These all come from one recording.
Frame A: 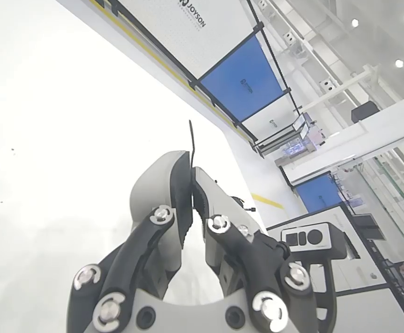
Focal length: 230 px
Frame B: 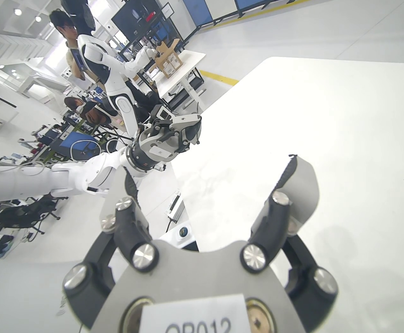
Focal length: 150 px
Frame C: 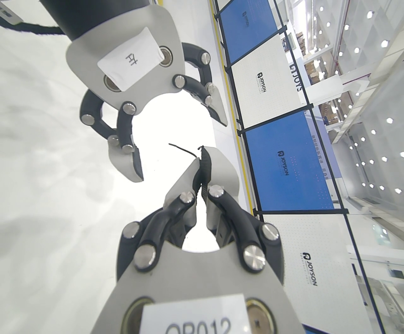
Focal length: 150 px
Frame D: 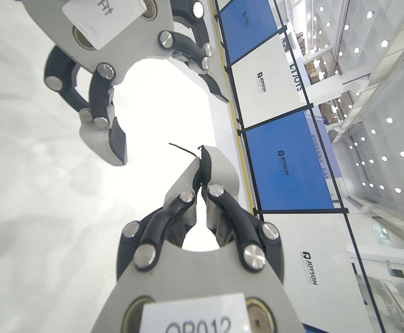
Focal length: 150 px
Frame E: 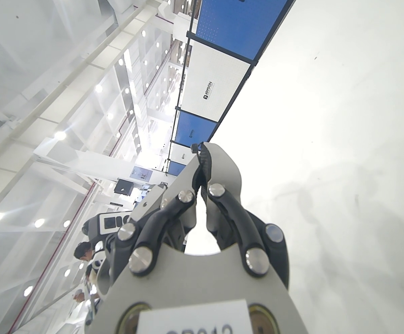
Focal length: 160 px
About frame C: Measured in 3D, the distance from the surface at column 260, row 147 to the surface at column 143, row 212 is 241cm.
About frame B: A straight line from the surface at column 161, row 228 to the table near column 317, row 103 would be 147cm long.
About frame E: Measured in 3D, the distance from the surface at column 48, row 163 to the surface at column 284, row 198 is 736cm.
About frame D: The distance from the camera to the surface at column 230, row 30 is 277cm.
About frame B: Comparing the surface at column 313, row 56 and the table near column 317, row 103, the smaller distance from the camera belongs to the table near column 317, row 103.
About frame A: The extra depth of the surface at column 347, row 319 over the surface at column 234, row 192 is 28cm.
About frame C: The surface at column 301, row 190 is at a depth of 204cm.
